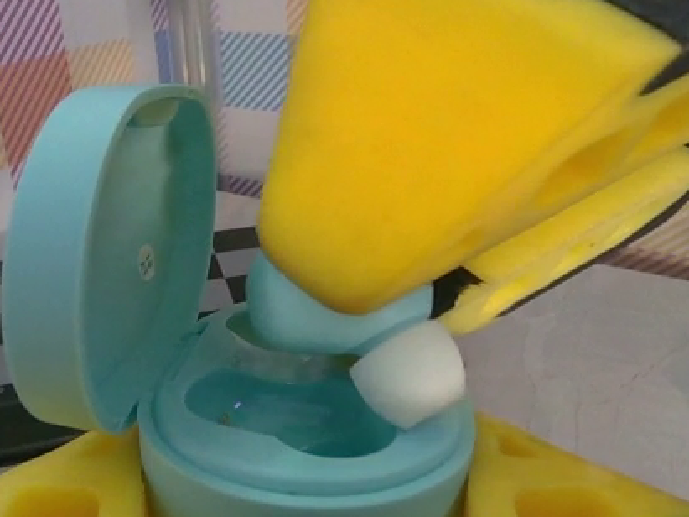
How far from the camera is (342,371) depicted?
0.08 m

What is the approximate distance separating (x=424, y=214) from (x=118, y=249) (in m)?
0.04

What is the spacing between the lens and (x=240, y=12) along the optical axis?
0.71m

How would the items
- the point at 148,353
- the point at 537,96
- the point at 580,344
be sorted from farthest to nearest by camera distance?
1. the point at 580,344
2. the point at 148,353
3. the point at 537,96

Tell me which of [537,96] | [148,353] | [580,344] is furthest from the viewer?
[580,344]

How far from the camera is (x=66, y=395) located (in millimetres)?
62

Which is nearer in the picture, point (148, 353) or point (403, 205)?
point (403, 205)

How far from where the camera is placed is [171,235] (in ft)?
0.32

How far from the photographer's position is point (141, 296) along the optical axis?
0.09m

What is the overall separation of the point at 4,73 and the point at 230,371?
0.57 m

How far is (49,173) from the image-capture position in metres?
0.06

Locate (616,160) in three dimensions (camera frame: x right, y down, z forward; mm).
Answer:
(27, -10, 66)

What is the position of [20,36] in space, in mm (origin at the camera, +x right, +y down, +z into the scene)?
(-285, -196, 550)

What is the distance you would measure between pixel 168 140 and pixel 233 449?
0.152 ft

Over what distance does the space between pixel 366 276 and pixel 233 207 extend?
63.4cm

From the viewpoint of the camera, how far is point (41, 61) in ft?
1.88

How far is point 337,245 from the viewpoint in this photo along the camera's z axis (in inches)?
2.55

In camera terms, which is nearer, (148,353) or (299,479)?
(299,479)

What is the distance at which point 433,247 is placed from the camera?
0.06 metres

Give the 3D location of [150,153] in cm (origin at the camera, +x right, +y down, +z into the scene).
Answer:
(-2.6, -1.4, 8.7)

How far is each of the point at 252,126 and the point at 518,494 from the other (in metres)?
0.73

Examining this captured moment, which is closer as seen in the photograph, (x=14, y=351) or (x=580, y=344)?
(x=14, y=351)
